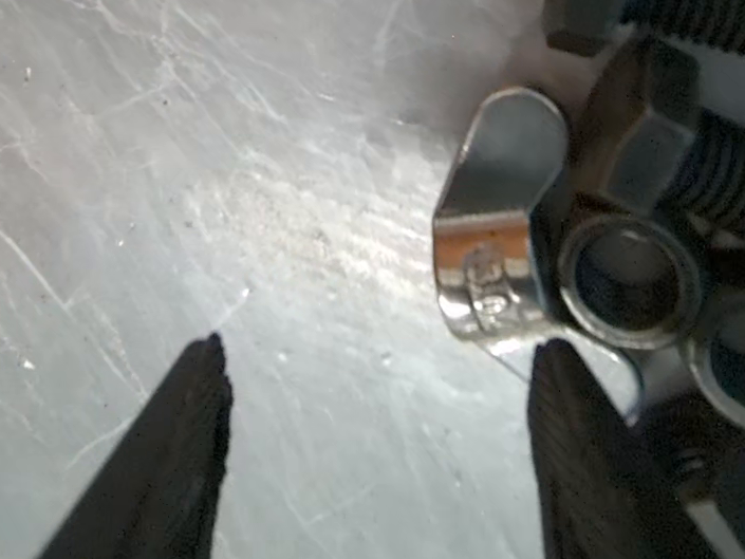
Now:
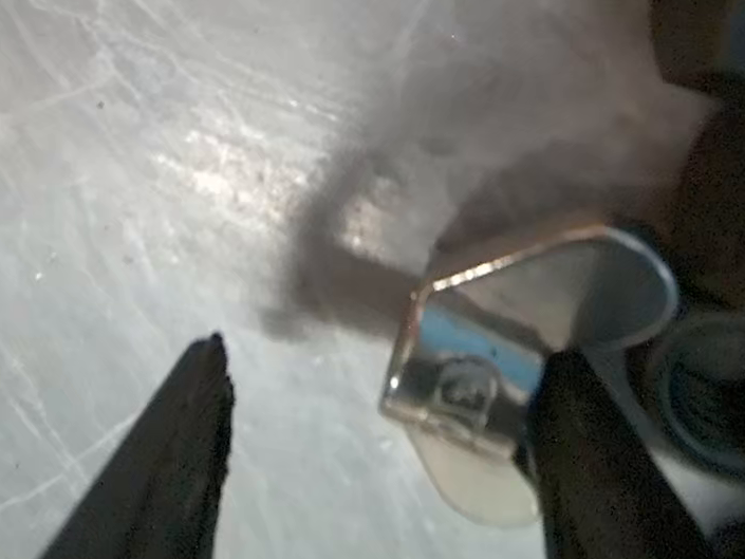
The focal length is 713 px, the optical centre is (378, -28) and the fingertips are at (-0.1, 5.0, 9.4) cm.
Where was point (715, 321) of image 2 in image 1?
[602, 222]
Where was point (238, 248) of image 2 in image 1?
[270, 208]
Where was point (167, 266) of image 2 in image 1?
[217, 227]
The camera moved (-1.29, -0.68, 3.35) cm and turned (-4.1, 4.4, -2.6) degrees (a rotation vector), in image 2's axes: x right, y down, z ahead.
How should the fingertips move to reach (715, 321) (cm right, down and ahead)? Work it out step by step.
Same point in image 1: (602, 222)
Lens distortion: small
Corrected for the turn = (602, 222) rotated by (4.1, -4.4, 2.6) degrees = (529, 170)
Shift in x = 529 - 715 = -186 px
Pixels from centre = 529 - 378 = 151 px
Depth = (focal length * move right - pixels from centre * move ahead) / shift = (713 * (-1.29) - 151 * 3.35) / (-186) = (-919.77 - 505.85) / (-186) = -1425.62 / (-186) = 7.7 cm
Right of the camera: about 3.7 cm
Down from the camera: about 3.5 cm
Offset = (right, down, depth) - fingertips = (3.7, 3.5, 7.7) - (-0.1, 5.0, 9.4) = (3.8, -1.5, -1.7) cm
Between the fingers? no
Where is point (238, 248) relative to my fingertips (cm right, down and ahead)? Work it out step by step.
Same point in image 1: (270, 208)
Lens distortion: small
Corrected for the turn = (270, 208) rotated by (4.1, -4.4, 2.6) degrees = (207, 149)
Shift in y = 149 - 248 = -99 px
Pixels from centre = 149 - (-28) = 177 px
Depth = (focal length * move down - pixels from centre * move ahead) / shift = (713 * (-0.68) - 177 * 3.35) / (-99) = (-484.84 - 592.95) / (-99) = -1077.79 / (-99) = 10.9 cm
Right of the camera: about -2.1 cm
Down from the camera: about 4.0 cm
Offset = (right, down, depth) - fingertips = (-2.1, 4.0, 10.9) - (-0.1, 5.0, 9.4) = (-2.0, -1.0, 1.5) cm
Between the fingers? no
